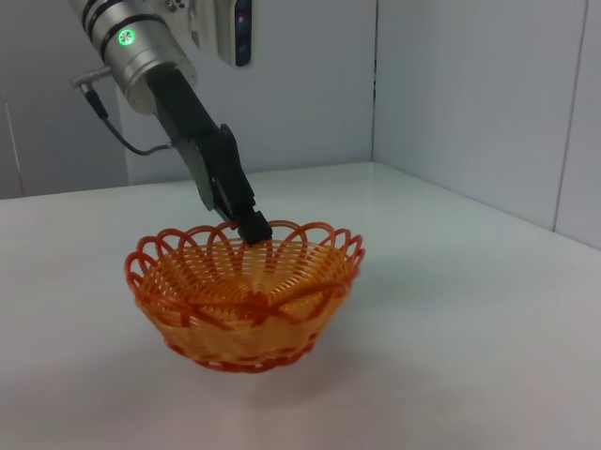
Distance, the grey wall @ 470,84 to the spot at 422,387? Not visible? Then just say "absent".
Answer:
19in
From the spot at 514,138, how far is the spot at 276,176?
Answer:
Estimated: 14in.
